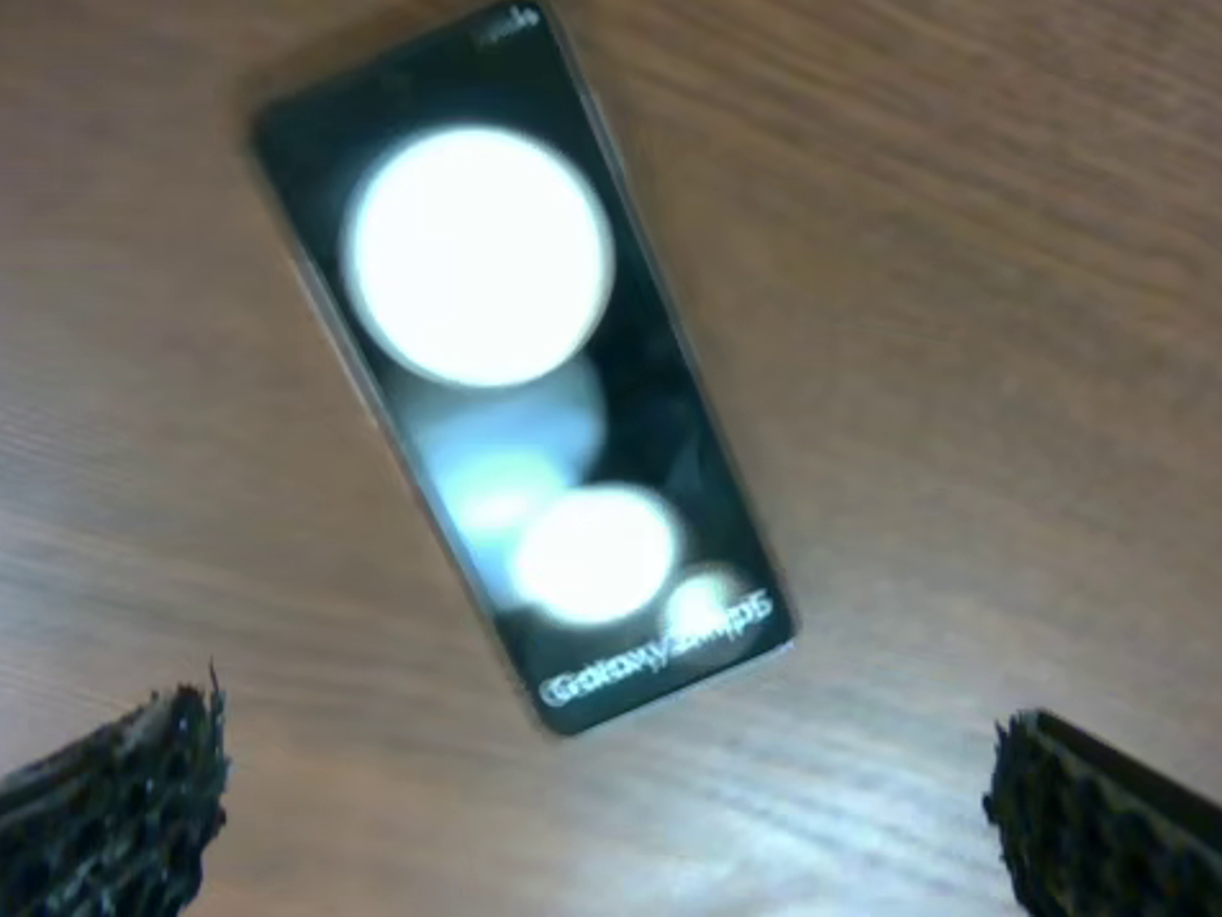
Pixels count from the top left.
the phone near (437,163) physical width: 7.3 centimeters
